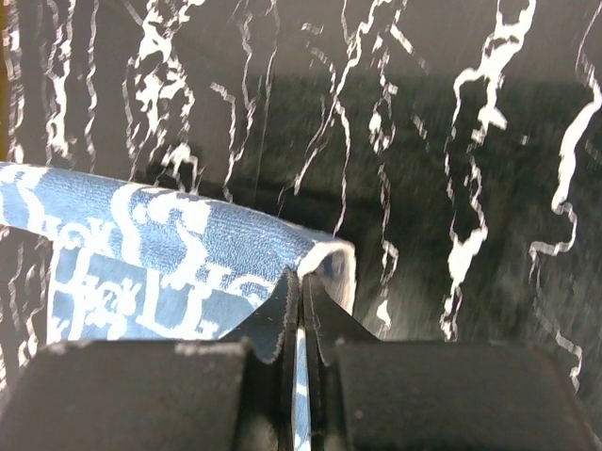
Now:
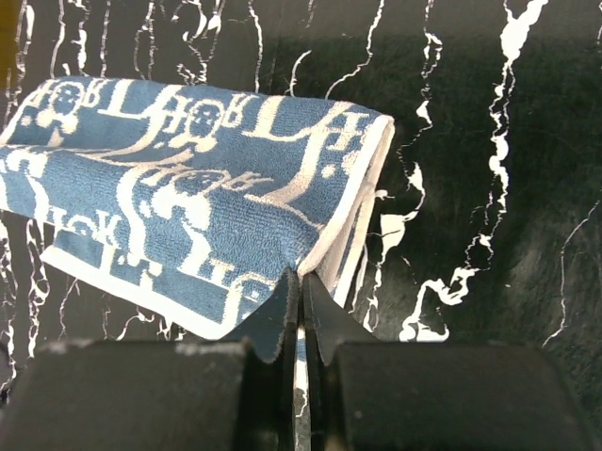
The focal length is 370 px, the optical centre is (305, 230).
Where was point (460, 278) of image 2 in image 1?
out of view
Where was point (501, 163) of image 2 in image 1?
hidden
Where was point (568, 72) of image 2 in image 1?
[506, 300]
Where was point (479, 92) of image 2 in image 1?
[431, 304]
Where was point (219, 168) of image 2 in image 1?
hidden
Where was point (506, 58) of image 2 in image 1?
[453, 278]
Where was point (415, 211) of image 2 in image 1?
hidden
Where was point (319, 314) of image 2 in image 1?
on the gripper
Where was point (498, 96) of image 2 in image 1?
[448, 310]
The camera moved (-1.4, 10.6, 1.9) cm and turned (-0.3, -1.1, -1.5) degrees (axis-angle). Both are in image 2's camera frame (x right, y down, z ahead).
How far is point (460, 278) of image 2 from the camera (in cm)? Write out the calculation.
In image 1: out of view, so can't triangulate
Depth by eye ~ 18.5 cm
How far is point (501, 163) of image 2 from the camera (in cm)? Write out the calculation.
In image 1: hidden, so can't triangulate
Depth by eye ~ 17.4 cm
